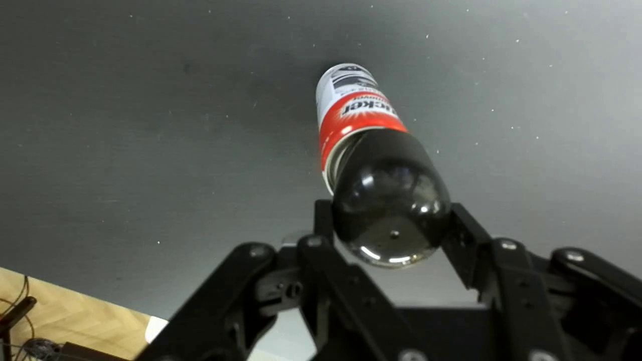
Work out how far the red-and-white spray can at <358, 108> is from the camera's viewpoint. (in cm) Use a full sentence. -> The distance between the camera and the red-and-white spray can at <358, 108> comes out to 19.6 cm.
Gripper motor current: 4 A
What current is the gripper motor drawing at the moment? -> The gripper motor is drawing 4 A.
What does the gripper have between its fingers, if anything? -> A shiny black object with a rounded end
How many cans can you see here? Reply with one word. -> One
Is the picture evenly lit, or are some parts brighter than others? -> The lighting is uneven, with the left side of the dark surface dimmer than the right.
